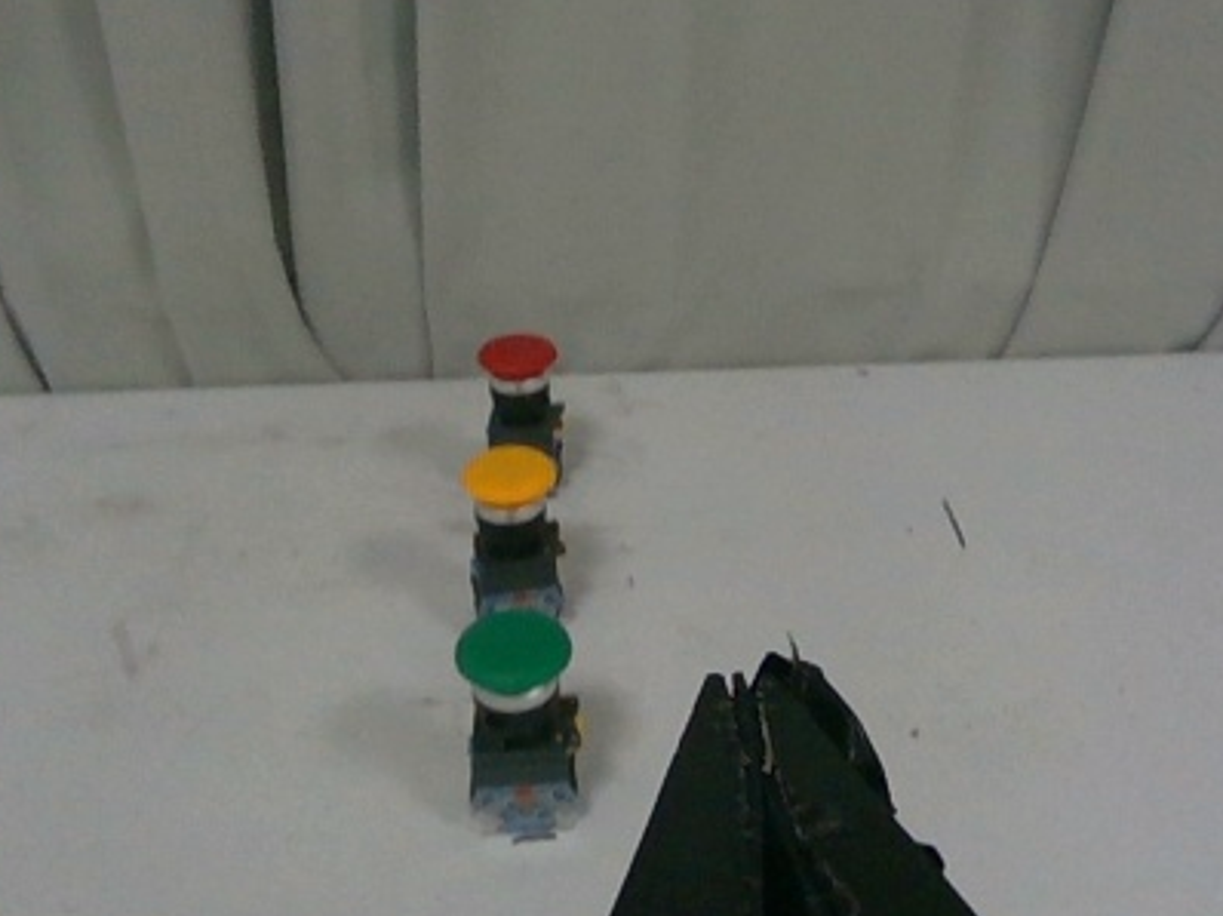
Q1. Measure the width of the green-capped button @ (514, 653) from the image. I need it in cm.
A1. Roughly 3.6 cm

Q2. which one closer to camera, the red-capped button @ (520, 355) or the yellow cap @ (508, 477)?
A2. The yellow cap

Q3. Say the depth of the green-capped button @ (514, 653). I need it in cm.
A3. Roughly 40.2 cm

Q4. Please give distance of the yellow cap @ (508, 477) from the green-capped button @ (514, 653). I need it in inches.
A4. Roughly 4.1 in

